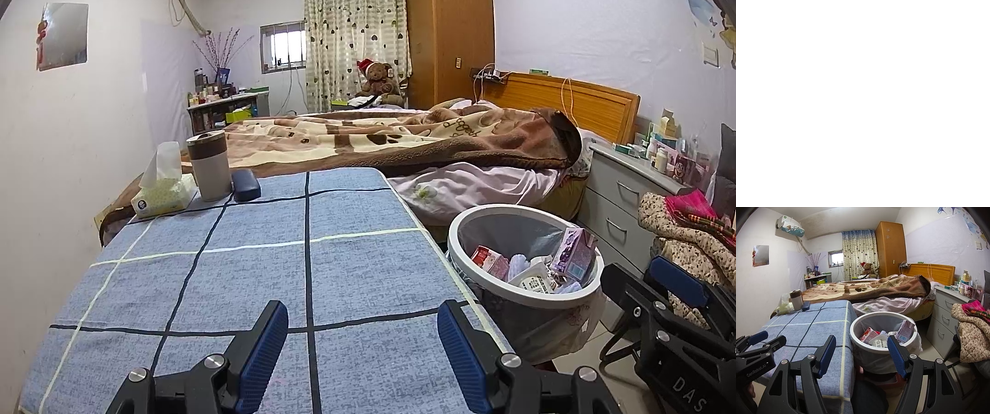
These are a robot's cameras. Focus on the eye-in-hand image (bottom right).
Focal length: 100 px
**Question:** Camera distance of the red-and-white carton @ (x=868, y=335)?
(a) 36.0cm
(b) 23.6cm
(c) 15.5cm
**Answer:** (a)

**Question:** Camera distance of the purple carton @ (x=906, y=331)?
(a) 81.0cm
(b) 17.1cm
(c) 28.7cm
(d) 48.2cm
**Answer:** (c)

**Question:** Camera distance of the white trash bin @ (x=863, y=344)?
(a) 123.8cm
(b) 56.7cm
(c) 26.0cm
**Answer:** (c)

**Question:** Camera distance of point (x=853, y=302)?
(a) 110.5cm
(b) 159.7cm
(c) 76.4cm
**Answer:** (c)

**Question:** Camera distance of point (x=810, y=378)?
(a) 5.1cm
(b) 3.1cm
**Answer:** (a)

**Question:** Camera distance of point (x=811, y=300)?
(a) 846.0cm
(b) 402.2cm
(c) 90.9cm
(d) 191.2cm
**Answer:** (c)

